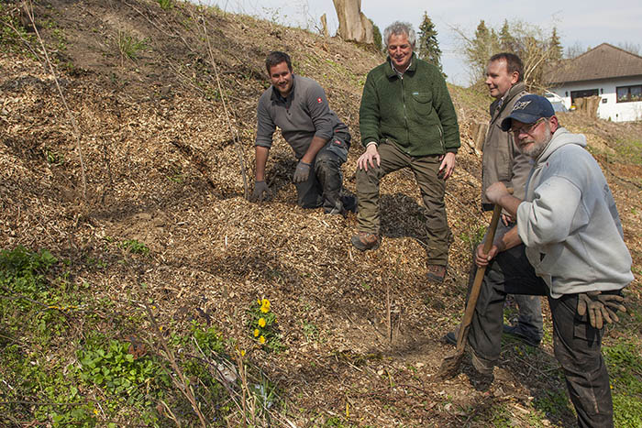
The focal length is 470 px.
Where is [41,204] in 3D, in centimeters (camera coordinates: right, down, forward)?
(-240, -8, 404)

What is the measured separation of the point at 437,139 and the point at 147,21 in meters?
4.84

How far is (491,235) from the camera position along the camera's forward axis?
288 cm

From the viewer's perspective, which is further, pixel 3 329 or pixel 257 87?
pixel 257 87

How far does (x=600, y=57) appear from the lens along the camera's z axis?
122ft

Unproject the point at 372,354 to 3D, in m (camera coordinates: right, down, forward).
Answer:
(0.39, 1.05, 3.54)

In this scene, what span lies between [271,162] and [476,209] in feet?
9.28

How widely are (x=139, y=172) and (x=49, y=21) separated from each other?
9.02ft

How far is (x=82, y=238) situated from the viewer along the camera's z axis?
13.0 feet

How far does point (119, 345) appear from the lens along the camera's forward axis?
9.85ft

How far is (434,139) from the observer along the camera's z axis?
4414 millimetres

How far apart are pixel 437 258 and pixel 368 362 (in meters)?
1.60

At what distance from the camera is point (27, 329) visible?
311 cm

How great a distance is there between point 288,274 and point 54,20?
470cm

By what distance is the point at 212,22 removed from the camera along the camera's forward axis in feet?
26.6

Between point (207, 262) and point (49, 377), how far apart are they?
149 cm

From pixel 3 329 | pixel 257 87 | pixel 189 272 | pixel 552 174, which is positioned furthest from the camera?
pixel 257 87

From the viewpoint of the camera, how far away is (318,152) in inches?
190

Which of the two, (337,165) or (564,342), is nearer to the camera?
(564,342)

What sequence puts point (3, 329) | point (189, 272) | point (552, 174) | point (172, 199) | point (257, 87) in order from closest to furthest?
point (552, 174)
point (3, 329)
point (189, 272)
point (172, 199)
point (257, 87)

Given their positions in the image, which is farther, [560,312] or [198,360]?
[198,360]

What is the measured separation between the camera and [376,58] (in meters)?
11.4

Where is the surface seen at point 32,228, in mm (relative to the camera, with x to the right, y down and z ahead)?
(-2352, 120, 3842)
